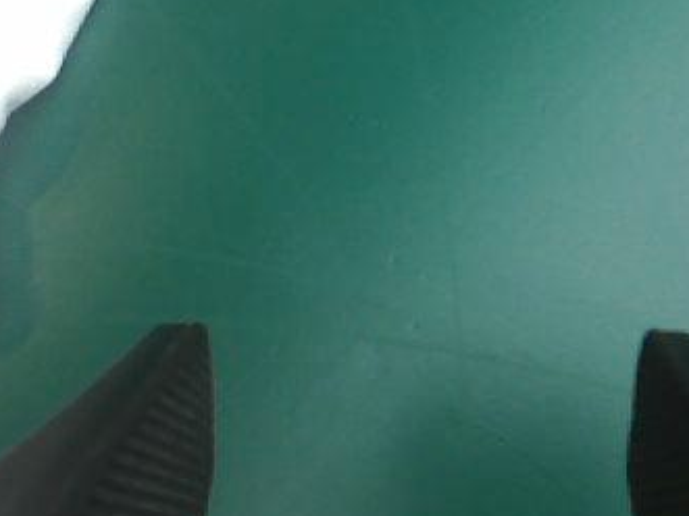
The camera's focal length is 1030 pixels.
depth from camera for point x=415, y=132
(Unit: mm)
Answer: Around 248 mm.
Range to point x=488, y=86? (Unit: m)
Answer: Around 0.247 m.
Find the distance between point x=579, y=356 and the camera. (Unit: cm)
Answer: Around 23.3 cm.
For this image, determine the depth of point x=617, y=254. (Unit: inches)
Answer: Around 9.3 in.
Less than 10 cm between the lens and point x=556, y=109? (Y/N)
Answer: N.
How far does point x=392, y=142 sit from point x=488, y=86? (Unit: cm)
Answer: Around 2.7 cm.
